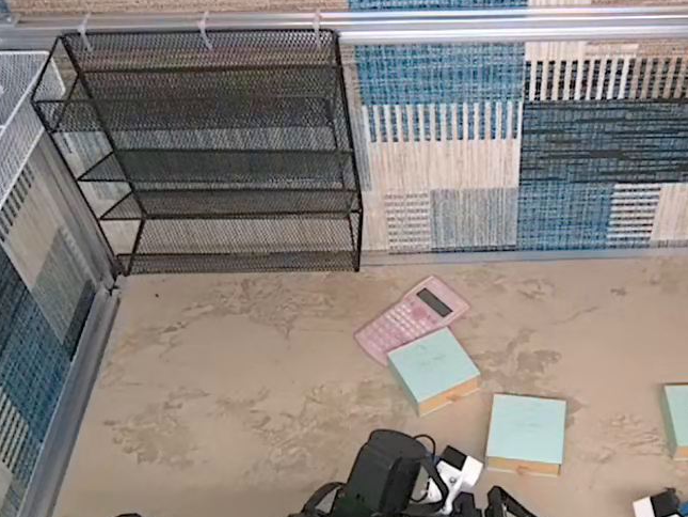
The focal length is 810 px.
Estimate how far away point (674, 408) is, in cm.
102.1
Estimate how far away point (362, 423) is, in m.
1.05
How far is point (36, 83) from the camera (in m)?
0.88
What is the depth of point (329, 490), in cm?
75.0
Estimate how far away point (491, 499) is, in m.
0.80
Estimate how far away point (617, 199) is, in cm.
120.3
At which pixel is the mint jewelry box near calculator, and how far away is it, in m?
(433, 372), 1.059 m
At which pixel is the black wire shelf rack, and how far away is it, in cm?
(175, 143), 110.7 cm
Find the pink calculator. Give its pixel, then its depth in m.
(429, 306), 1.147 m
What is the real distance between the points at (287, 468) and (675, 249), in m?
0.69
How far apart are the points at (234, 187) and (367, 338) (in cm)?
29.4
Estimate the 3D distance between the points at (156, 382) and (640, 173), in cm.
73.8
